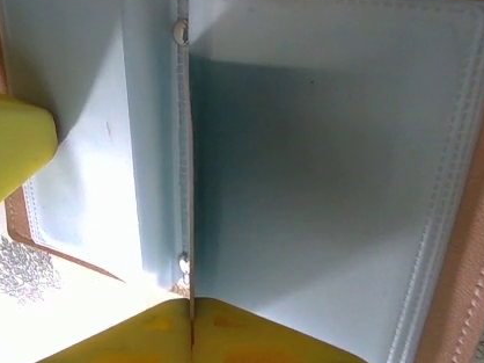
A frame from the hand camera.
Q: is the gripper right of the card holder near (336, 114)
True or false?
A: false
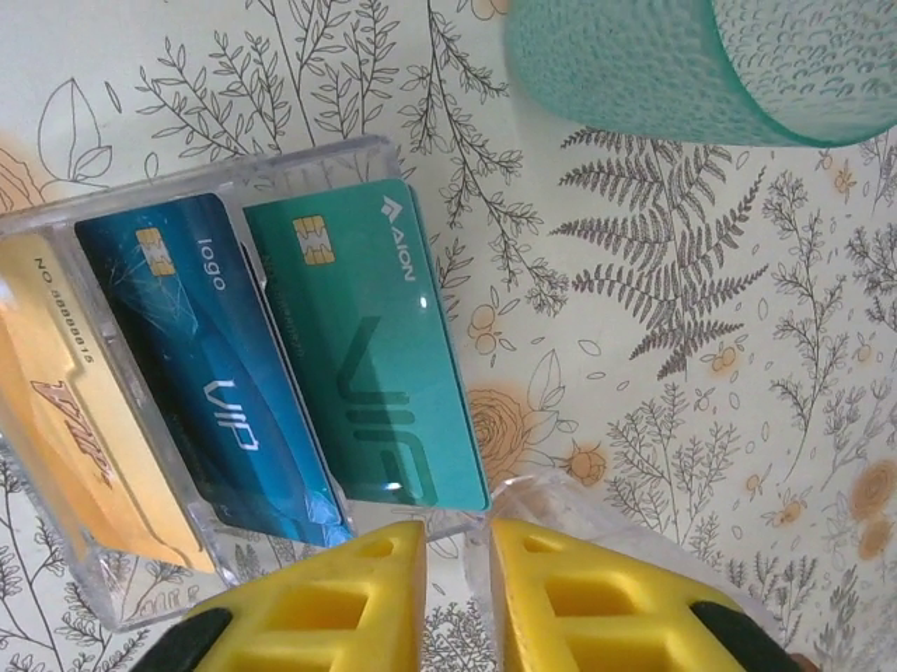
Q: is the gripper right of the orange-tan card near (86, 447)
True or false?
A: true
